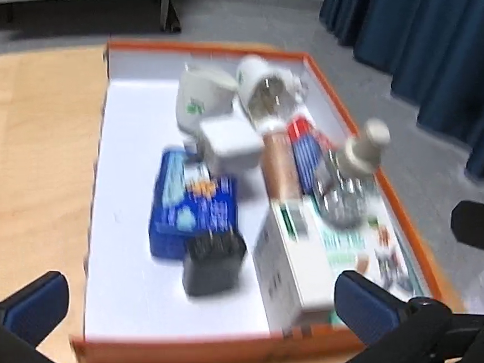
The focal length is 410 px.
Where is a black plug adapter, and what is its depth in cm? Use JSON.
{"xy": [214, 265], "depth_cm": 23.9}
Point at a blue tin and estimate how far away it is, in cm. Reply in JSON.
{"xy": [193, 206], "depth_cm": 27.8}
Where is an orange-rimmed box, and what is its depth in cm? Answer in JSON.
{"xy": [409, 229], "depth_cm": 27.4}
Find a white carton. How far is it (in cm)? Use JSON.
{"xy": [293, 263], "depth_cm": 22.3}
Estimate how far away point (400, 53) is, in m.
1.364
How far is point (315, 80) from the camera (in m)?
0.428
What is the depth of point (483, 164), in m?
0.991
